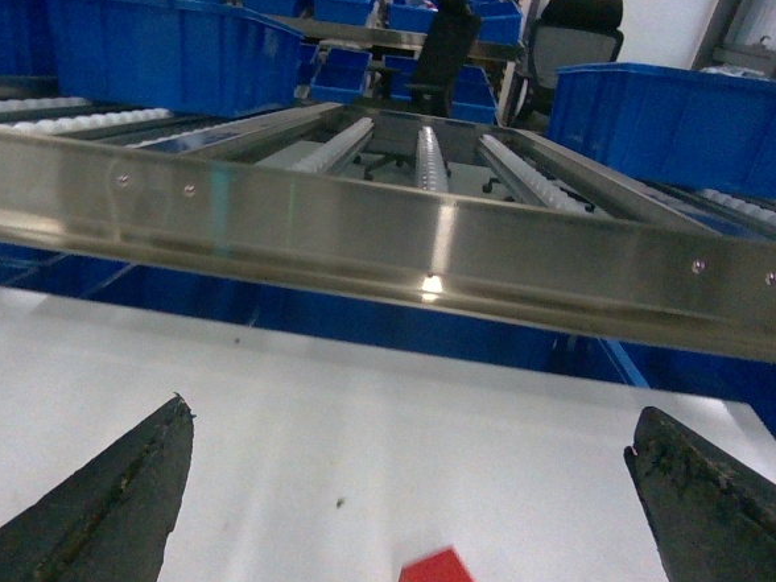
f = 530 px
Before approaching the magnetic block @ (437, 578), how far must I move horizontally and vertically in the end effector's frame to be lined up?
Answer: right: 3.0cm and down: 21.5cm
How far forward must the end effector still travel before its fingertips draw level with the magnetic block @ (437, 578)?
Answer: 10.3cm
